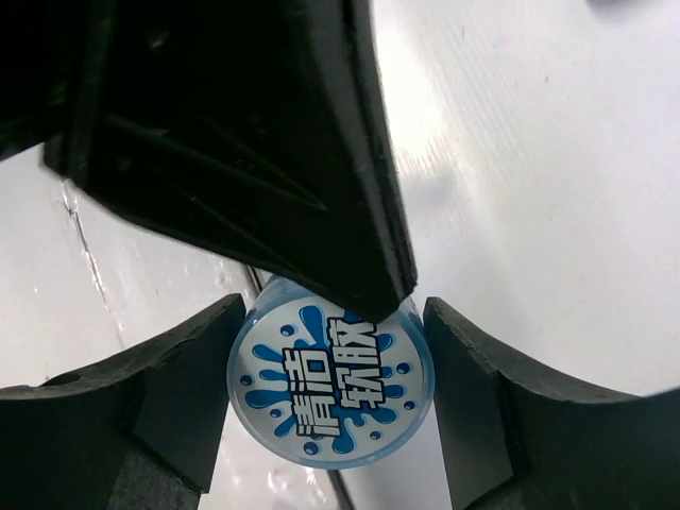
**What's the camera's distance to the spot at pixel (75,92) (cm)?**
7.3 cm

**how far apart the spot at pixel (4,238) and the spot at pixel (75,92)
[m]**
0.466 m

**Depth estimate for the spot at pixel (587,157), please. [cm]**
32.2 cm

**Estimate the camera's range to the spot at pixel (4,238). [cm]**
42.5 cm

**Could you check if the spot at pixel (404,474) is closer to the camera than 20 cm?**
No

